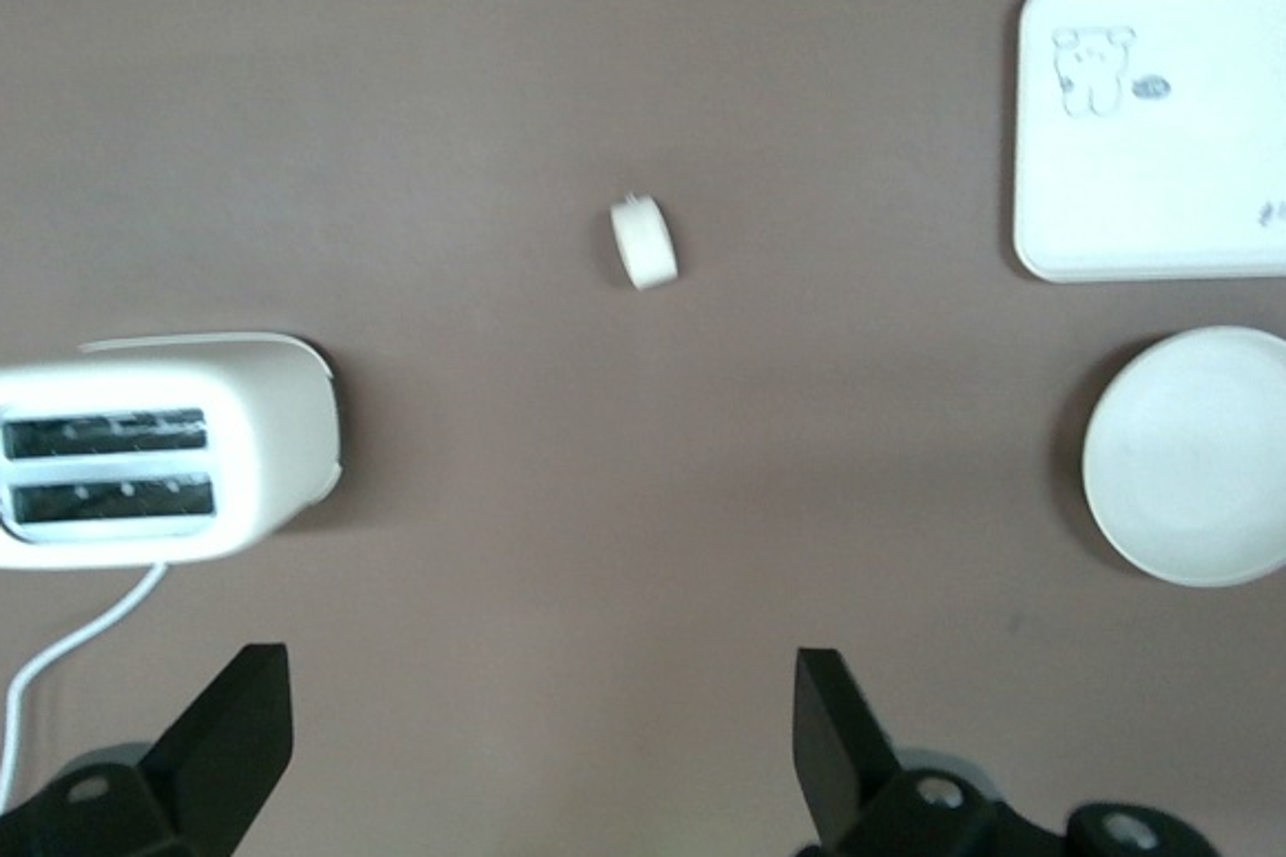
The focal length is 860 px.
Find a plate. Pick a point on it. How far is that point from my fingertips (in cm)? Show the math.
Where the fingertips would meet: pixel (541, 699), depth ≈ 16.4 cm
Plate: pixel (1191, 437), depth ≈ 66.7 cm
Ahead = object depth - fingertip depth = 66.7 - 16.4 = 50.3 cm
Right of the fingertips ≈ 47.8 cm
Down from the fingertips ≈ -1.3 cm
Straight-line distance = sqrt(ahead^2 + right^2 + down^2) = sqrt(50.3^2 + 47.8^2 + (-1.3)^2) = 69.4 cm
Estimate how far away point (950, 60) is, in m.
0.637
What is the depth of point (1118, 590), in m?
0.686
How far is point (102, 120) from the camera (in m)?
0.655
